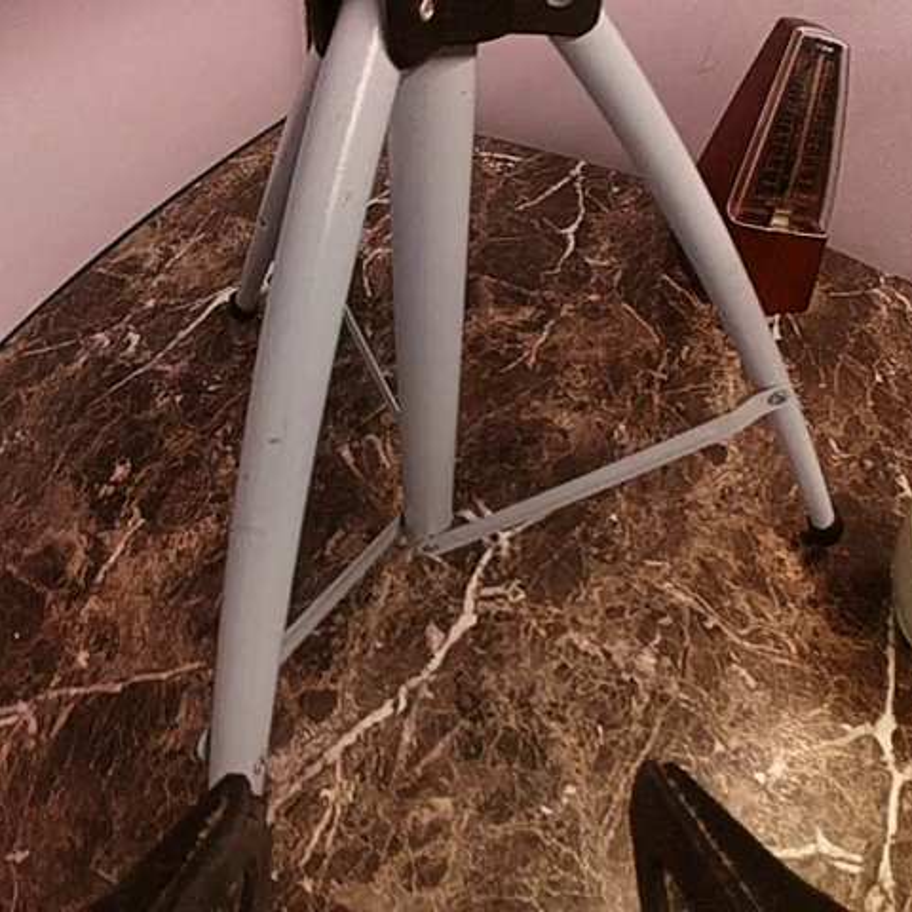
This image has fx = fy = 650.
Assuming the gripper stays put, which way should the metronome be moved to align with it? Answer left or right.
Options: left | right
Answer: left
Would the gripper's fingertips be past the metronome after a 0.2 metres push forward?
Options: No | Yes
Answer: No
